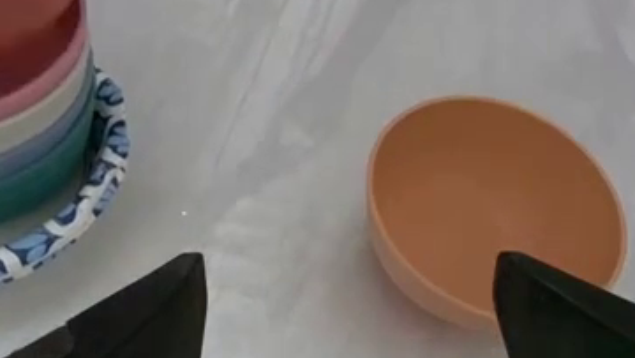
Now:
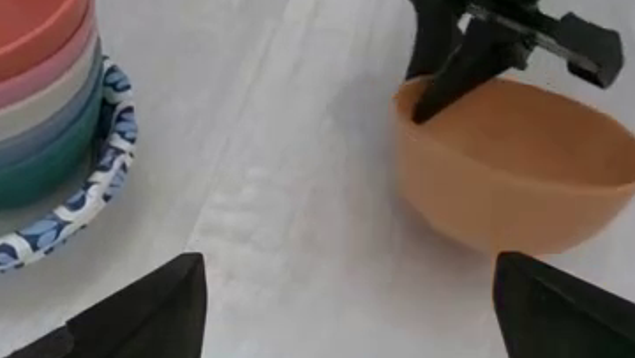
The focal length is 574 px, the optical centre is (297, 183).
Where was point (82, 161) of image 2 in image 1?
[73, 175]
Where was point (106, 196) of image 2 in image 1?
[96, 211]
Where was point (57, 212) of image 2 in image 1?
[47, 226]
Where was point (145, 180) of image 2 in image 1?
[138, 192]
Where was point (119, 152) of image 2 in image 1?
[110, 166]
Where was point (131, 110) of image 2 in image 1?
[123, 124]
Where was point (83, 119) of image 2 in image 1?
[75, 132]
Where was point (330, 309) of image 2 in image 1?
[323, 323]
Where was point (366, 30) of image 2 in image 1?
[359, 43]
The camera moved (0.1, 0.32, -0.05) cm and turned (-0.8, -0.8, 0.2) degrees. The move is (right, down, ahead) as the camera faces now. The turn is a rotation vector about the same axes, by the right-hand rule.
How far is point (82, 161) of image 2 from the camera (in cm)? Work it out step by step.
Same point in image 1: (73, 175)
Lens distortion: small
Corrected for the turn = (73, 175) rotated by (0.8, 0.8, -0.2) degrees = (82, 168)
Parallax in y = 168 - 161 = 7 px, too small to triangulate
Depth ≈ 34.3 cm
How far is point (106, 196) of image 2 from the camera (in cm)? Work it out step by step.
Same point in image 1: (96, 211)
Lens distortion: small
Corrected for the turn = (96, 211) rotated by (0.8, 0.8, -0.2) degrees = (105, 204)
Parallax in y = 204 - 196 = 8 px, too small to triangulate
Depth ≈ 32.8 cm
